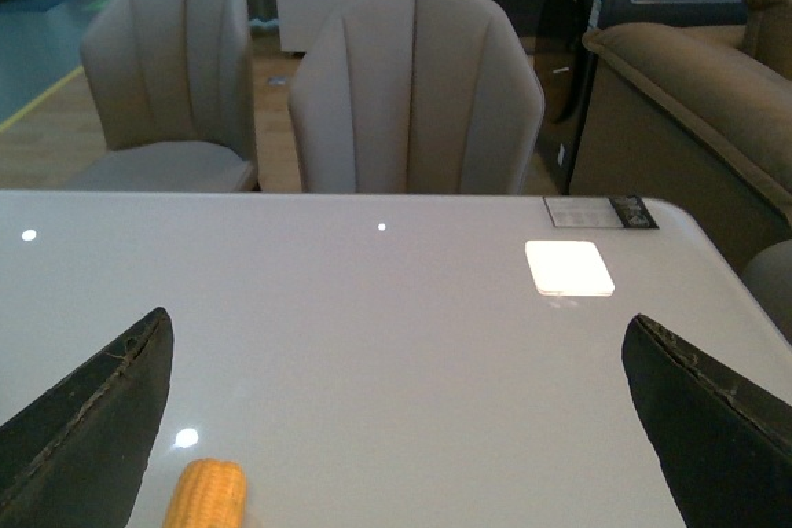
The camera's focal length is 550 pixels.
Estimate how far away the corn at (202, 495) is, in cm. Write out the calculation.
Physical span: about 5.0 cm
Opposite edges: (173, 495), (245, 495)
Span in pixels = 245 - 173 = 72 px
Depth = focal length * physical span / span in pixels = 550 * 5.0 / 72 = 38.2 cm
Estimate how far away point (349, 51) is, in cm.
101.3
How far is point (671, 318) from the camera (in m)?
0.600
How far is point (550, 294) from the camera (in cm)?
63.6
